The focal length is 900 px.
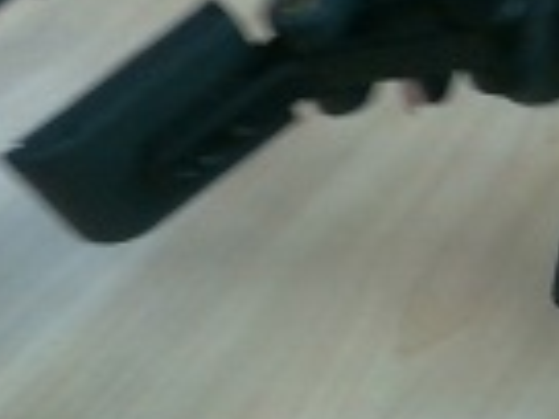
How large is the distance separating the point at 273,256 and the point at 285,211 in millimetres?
20

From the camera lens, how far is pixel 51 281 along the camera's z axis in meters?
0.285

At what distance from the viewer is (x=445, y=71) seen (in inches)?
4.85

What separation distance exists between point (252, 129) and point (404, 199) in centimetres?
22.4

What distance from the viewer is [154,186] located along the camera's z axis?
13.2 cm

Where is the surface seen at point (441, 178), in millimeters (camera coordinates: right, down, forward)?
(60, -13, 362)

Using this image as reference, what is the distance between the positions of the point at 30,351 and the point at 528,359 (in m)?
0.167

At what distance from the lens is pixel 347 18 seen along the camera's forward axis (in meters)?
0.123

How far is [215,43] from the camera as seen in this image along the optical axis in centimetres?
12.5

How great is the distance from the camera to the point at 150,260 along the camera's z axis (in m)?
0.301

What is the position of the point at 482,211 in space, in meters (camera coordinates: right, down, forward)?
(0.074, 0.000, 0.359)

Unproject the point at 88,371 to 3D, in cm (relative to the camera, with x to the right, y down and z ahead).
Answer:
(-5.9, 5.0, 27.3)

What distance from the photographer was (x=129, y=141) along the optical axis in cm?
12.7

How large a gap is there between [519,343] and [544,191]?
7.1 centimetres

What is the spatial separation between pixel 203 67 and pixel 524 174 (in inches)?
10.70

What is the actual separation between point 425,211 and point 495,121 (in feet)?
0.207

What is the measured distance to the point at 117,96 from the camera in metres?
0.124

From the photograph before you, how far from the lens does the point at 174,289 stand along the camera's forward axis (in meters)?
0.298
